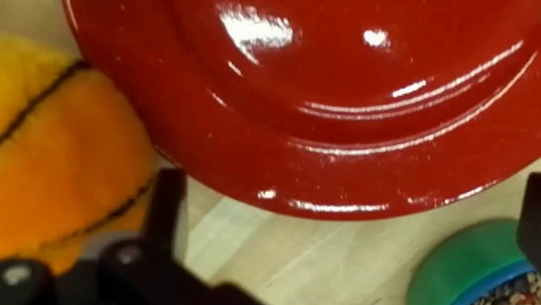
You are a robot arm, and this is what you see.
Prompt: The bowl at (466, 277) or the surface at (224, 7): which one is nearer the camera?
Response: The surface at (224, 7) is in front.

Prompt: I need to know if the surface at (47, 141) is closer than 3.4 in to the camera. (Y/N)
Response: N.

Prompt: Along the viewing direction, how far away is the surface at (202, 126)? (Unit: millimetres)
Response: The camera is 267 mm from the surface at (202, 126).

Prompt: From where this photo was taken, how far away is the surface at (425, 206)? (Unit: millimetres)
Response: I'd say 296 mm.

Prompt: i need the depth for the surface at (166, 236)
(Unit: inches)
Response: Its depth is about 4.9 in.

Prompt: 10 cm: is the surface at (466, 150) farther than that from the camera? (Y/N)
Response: Y.

